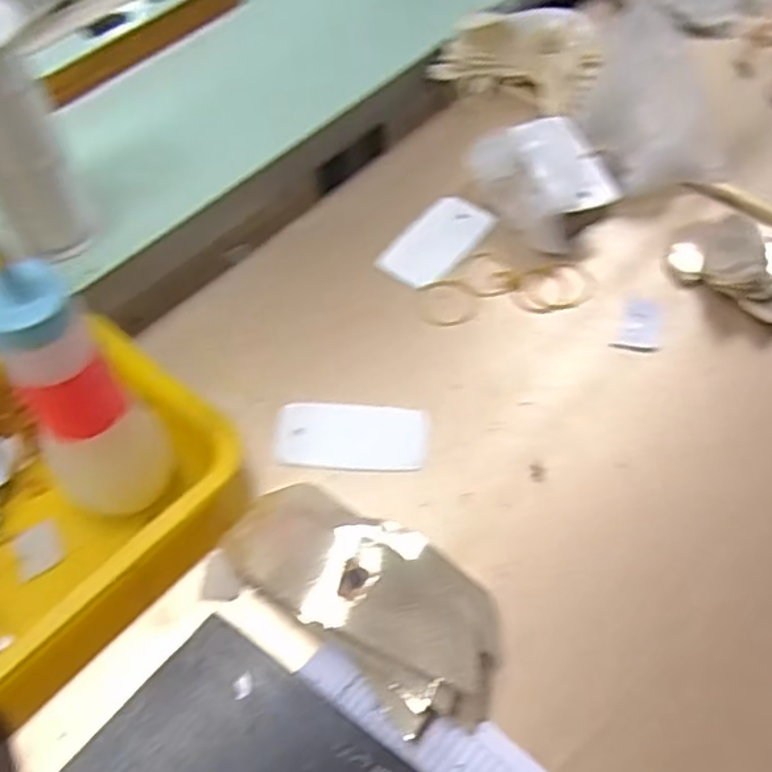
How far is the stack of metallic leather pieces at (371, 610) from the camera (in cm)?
43.8
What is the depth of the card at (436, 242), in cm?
61.2
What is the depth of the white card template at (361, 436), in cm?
52.0
